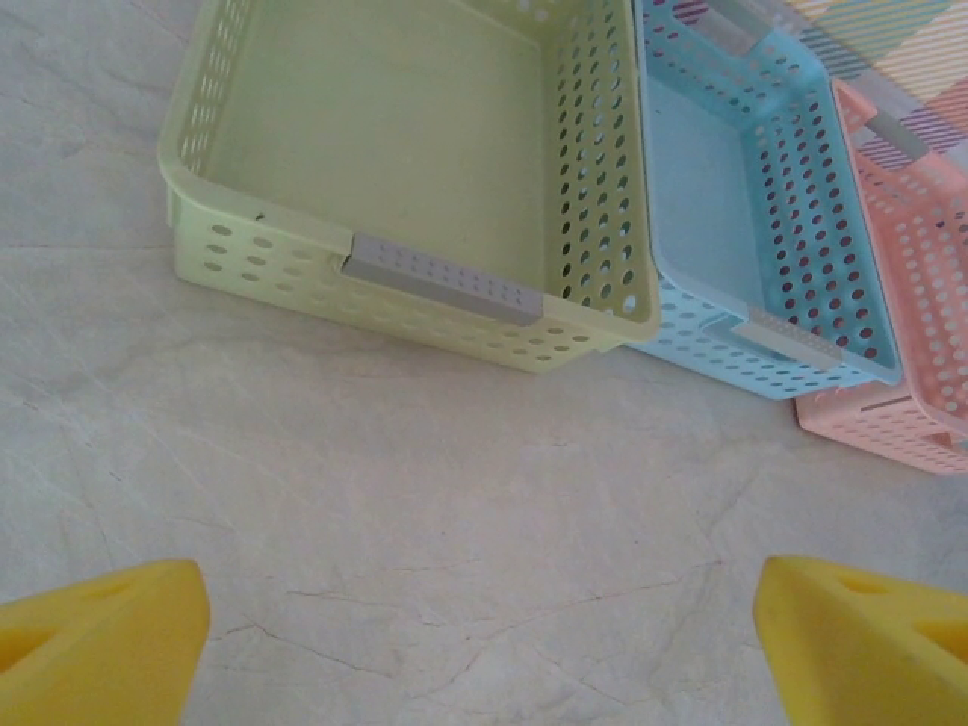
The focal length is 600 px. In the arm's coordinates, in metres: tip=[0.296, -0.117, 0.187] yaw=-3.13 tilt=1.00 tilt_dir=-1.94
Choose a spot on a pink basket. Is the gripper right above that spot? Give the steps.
Pink basket: at (912, 422)
Spot straight below the gripper: (256, 624)
Offset right in the image ≈ 0.379 m
Offset up in the image ≈ 0.121 m
Image right, in the arm's axes = (cos(yaw), sin(yaw)) = (cos(-3.13), sin(-3.13)) = (-1.000, -0.012)
Image up, in the arm's axes = (-sin(yaw), cos(yaw)) = (0.012, -1.000)
Move = offset right × image right + offset up × image up = 0.379 × (-1.000, -0.012) + 0.121 × (0.012, -1.000) = (-0.378, -0.126) m
New position = tip + move = (0.296, -0.117) + (-0.378, -0.126) = (-0.082, -0.243) m
Length of the move = √((-0.378)² + (-0.126)²) = 0.398 m
Lined up (within 0.02 m)? 0.398 ≥ 0.02, so no
